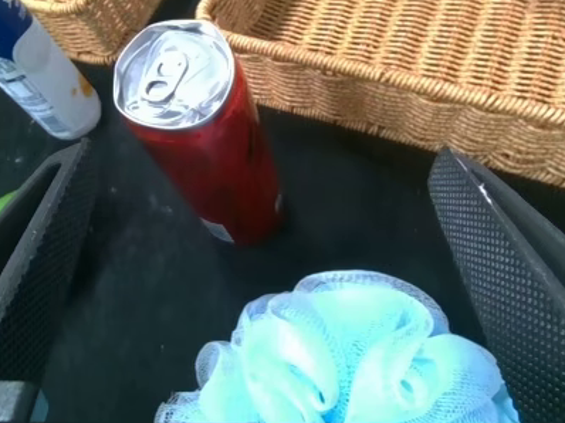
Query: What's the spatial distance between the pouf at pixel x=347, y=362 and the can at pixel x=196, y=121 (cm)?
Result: 10.6
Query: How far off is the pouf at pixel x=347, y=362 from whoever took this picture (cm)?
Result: 16.8
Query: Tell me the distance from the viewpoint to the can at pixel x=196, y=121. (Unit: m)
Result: 0.178
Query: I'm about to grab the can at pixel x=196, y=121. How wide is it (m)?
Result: 0.049
